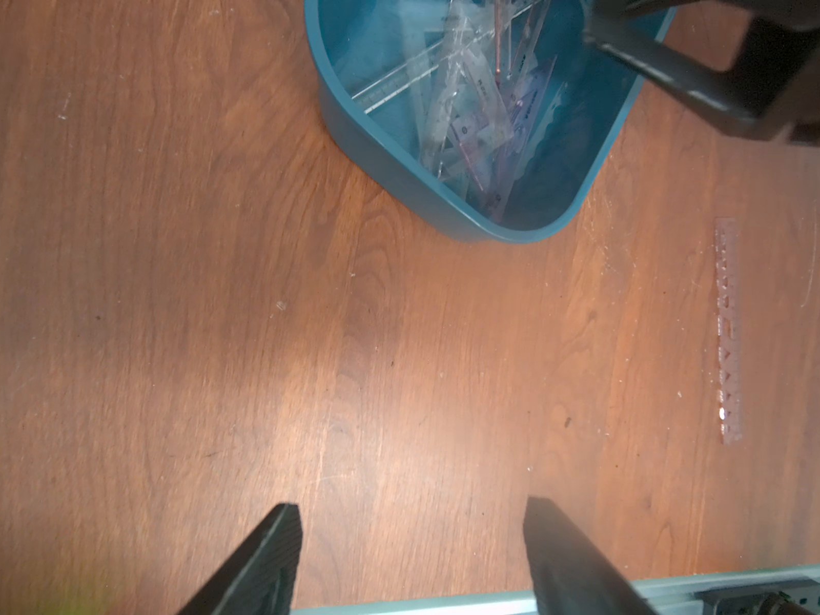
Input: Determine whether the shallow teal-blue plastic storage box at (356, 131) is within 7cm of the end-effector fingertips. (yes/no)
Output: No.
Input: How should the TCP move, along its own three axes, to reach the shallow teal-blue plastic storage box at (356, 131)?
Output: Left by 2.9cm, up by 8.6cm and forward by 12.3cm.
